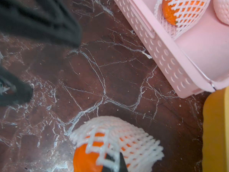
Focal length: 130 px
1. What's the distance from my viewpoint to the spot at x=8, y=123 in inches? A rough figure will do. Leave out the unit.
8
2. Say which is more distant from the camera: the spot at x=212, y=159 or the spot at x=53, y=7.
spot at x=212, y=159
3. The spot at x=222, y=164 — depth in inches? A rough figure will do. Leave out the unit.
5
